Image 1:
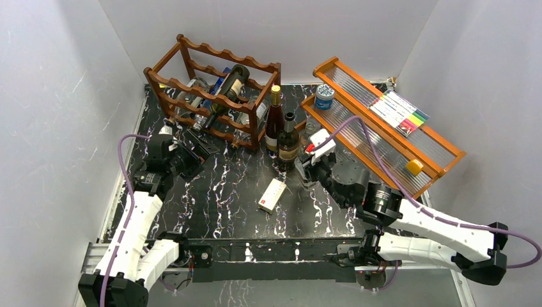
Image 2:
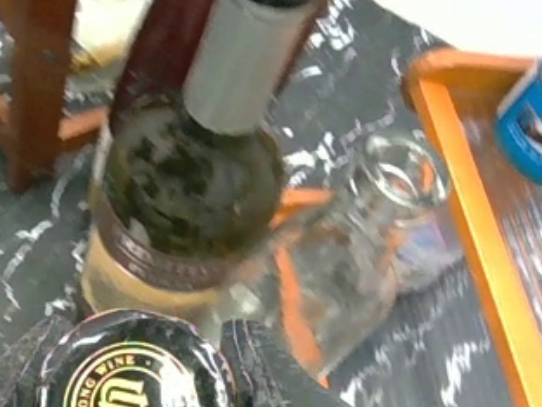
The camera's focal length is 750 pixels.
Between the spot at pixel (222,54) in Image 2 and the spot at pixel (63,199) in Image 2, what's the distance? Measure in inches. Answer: 11 inches
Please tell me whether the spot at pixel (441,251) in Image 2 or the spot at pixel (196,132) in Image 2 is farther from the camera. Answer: the spot at pixel (441,251) in Image 2
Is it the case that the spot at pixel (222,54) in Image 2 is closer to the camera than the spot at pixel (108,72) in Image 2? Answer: yep
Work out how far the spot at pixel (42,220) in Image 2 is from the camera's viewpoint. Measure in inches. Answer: 19 inches
